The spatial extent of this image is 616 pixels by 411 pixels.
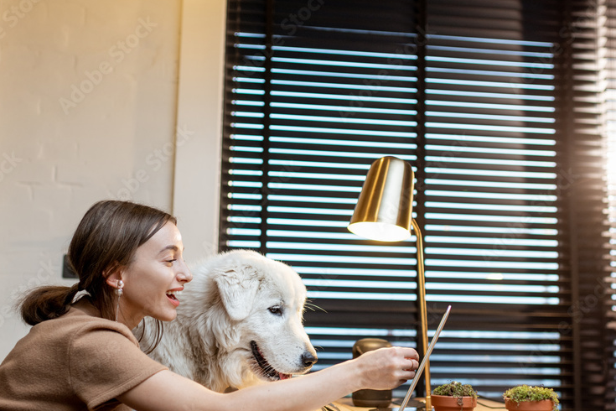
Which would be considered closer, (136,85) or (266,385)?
(266,385)

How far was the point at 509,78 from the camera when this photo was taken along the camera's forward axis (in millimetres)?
3231

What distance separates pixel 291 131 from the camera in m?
3.06

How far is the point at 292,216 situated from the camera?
299 centimetres

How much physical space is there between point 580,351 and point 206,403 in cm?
241

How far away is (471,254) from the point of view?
3.06m

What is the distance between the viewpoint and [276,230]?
2.97 m

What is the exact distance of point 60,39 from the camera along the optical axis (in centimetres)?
285

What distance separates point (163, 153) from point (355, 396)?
4.43 feet

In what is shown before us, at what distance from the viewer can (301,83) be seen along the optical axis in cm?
312

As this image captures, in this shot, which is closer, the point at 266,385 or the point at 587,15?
the point at 266,385

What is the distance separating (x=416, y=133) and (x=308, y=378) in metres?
2.09

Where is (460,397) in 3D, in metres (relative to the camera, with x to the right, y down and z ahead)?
(0.34, 0.42, 1.39)

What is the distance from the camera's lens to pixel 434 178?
10.2 feet

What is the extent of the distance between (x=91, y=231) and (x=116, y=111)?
152cm

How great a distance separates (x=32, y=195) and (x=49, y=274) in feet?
1.15

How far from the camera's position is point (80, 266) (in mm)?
1453

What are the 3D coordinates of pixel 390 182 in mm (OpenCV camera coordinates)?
(260, -72, 1969)

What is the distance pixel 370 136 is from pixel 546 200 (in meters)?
0.95

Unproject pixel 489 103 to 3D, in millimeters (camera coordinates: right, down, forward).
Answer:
(923, -519, 3185)

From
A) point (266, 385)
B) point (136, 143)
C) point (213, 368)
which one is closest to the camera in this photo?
point (266, 385)

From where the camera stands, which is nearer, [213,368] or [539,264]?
[213,368]

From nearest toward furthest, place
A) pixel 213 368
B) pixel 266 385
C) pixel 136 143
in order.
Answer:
1. pixel 266 385
2. pixel 213 368
3. pixel 136 143
